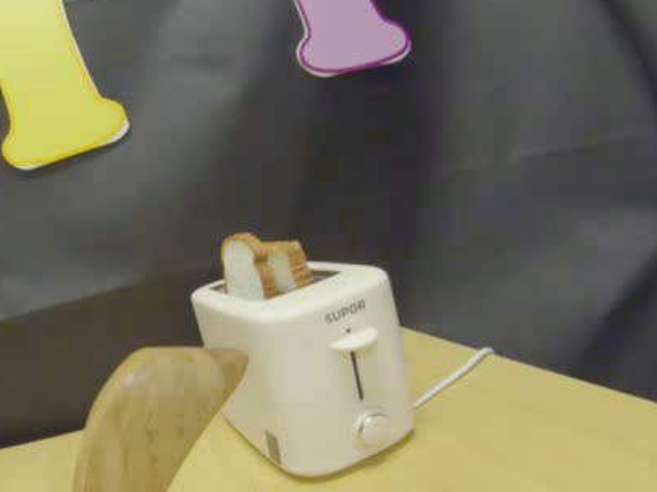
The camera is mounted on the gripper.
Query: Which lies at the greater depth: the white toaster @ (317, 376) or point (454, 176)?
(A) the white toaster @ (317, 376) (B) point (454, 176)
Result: B
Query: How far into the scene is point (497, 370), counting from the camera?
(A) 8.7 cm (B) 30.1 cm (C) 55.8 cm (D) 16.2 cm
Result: C
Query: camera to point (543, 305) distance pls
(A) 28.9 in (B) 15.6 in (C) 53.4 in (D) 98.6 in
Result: A
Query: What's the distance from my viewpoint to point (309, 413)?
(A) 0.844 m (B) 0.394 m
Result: B
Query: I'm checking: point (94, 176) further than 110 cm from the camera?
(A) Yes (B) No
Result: B
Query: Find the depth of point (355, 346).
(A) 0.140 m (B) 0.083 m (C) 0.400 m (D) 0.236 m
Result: C
